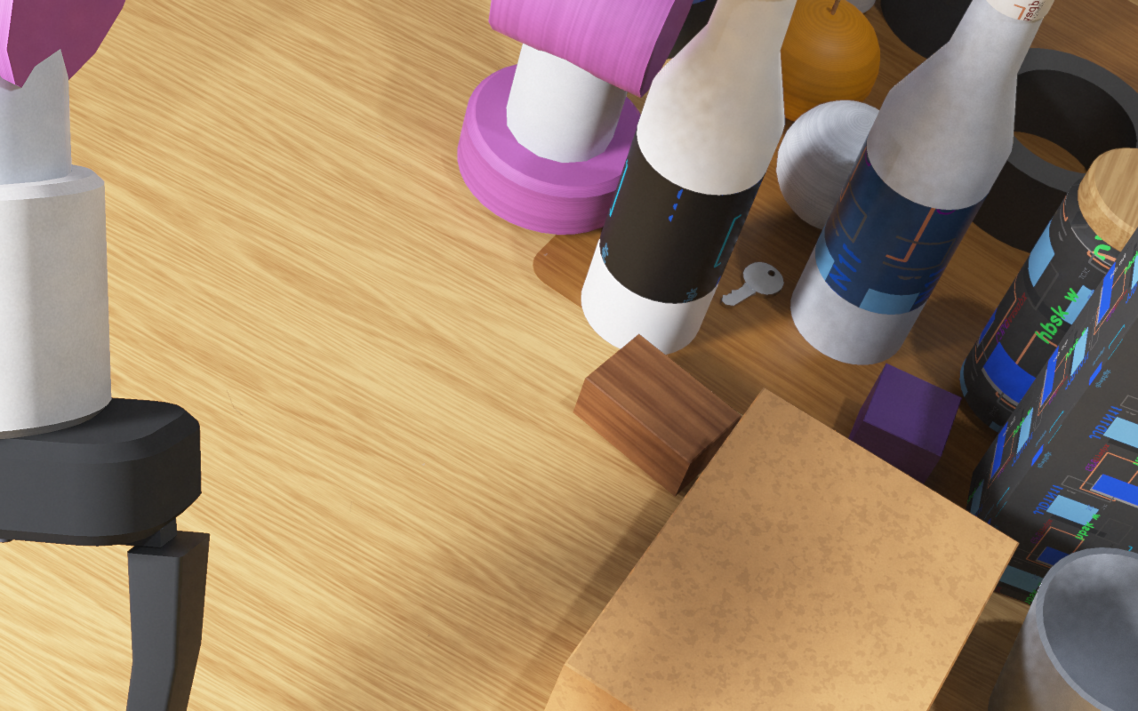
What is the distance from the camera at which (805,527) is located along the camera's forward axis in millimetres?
751

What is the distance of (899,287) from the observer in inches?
34.27

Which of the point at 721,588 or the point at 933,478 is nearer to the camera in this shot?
the point at 721,588

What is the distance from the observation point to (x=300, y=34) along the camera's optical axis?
3.204 feet

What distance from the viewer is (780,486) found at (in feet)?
2.495

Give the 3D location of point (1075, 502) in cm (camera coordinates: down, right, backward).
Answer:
(6.2, 21.3, -79.0)

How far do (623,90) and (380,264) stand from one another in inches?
5.59

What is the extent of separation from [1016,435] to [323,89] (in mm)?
388

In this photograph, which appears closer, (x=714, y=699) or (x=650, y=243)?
(x=714, y=699)

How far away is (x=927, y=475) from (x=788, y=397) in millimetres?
79

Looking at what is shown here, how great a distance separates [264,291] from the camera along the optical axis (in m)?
0.868

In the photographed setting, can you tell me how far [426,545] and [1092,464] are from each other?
0.281 meters

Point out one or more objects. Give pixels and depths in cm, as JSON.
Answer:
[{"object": "block", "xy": [655, 413], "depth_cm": 83.7}]

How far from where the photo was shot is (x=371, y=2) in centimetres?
100.2

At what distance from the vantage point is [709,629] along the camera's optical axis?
71.2 cm

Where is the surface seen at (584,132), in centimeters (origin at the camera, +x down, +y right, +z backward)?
(-10.7, 0.7, -89.6)

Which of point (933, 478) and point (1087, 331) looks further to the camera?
point (933, 478)

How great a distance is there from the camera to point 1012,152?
96.3 centimetres
